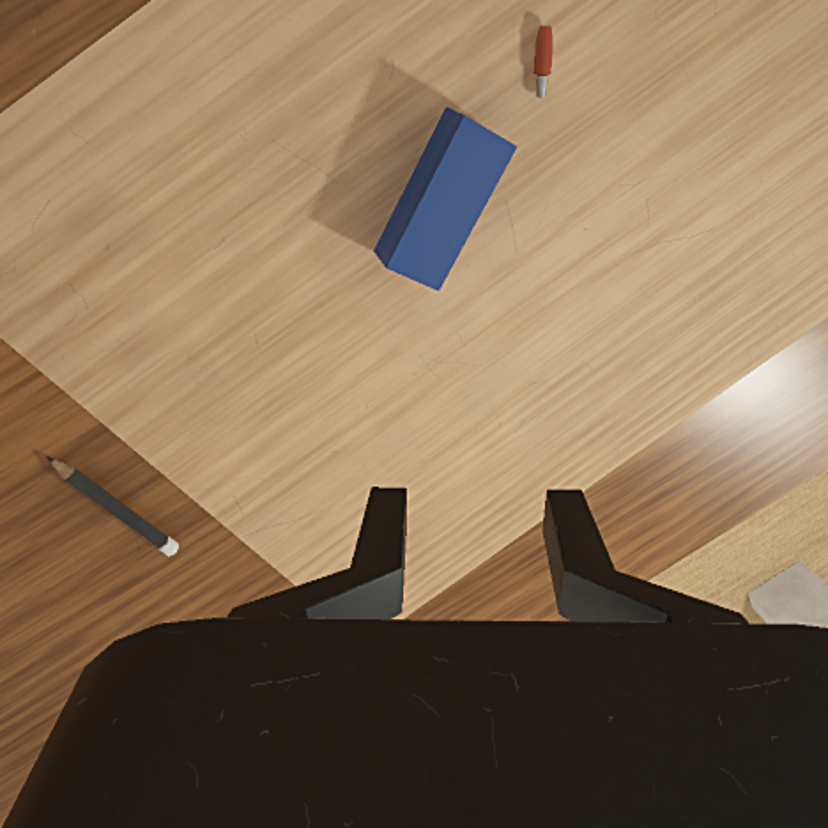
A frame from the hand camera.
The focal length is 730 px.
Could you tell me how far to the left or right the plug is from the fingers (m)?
right 0.045 m
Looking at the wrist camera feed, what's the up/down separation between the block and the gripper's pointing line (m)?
up 0.007 m
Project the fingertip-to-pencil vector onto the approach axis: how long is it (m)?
around 0.194 m
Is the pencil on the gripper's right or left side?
left
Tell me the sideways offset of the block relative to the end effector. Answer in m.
left 0.005 m
